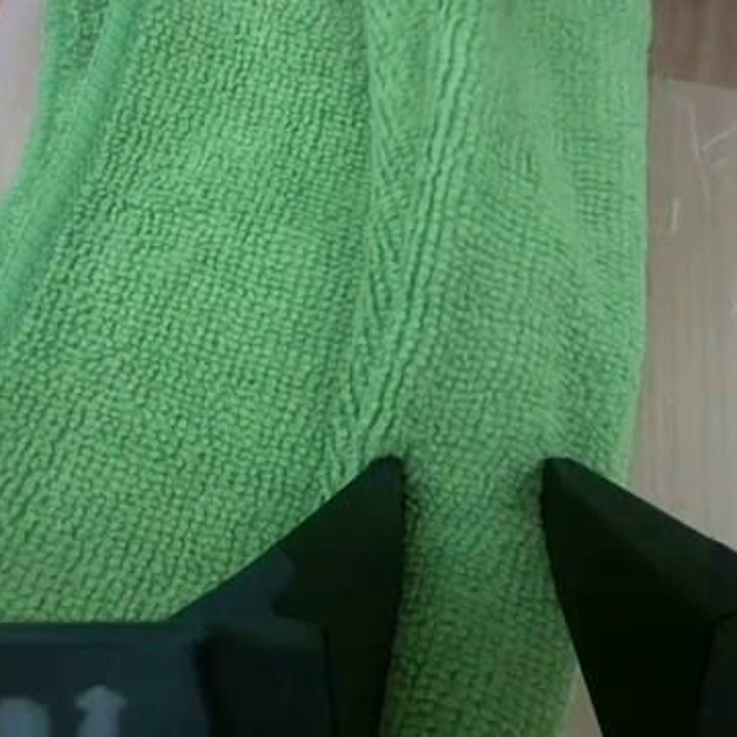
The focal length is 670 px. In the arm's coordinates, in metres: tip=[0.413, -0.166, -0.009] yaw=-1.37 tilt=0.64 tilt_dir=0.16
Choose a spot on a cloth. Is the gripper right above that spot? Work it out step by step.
Cloth: at (459, 455)
Spot straight below the gripper: (468, 490)
Error right in the picture ~ -0.002 m
Error up in the picture ~ 0.005 m
Picture right, in the arm's axes = (cos(yaw), sin(yaw)) = (cos(-1.37), sin(-1.37)) = (0.199, -0.980)
Picture up, in the arm's axes = (-sin(yaw), cos(yaw)) = (0.980, 0.199)
Move = error right * picture right + error up * picture up = -0.002 * (0.199, -0.980) + 0.005 * (0.980, 0.199) = (0.005, 0.003) m
Goal = tip + move = (0.413, -0.166) + (0.005, 0.003) = (0.418, -0.163) m
Distance to move = sqrt(0.005**2 + 0.003**2) = 0.006 m
Lined up (within 0.02 m)? 0.006 < 0.02, so yes
